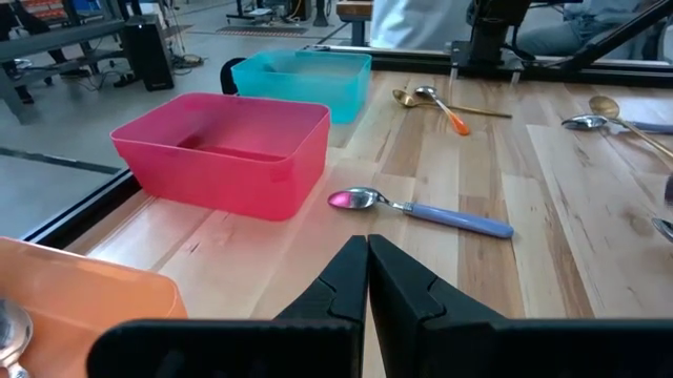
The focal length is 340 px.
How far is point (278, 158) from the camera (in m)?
0.402
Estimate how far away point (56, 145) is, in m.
2.300
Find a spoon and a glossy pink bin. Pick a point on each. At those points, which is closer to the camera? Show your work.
Spoon: at (359, 197), depth ≈ 32.2 cm
Glossy pink bin: at (242, 147), depth ≈ 41.3 cm
Depths: 32.2 < 41.3
Closer to the camera: spoon
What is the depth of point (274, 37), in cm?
445.7
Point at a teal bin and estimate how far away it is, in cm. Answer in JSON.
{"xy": [300, 80], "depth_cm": 45.9}
